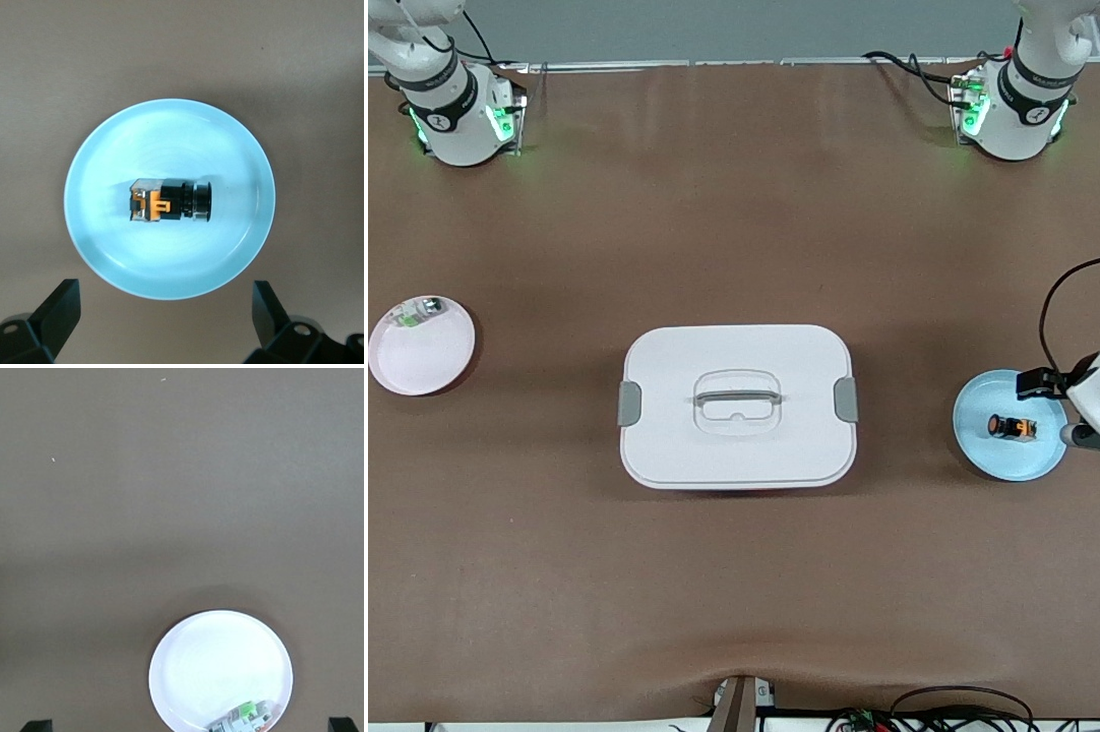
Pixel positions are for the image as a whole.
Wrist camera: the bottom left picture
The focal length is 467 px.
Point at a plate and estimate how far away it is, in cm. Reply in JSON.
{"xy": [208, 671], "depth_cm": 60.5}
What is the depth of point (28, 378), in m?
0.56
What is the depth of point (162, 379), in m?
0.56
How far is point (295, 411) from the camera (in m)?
0.57
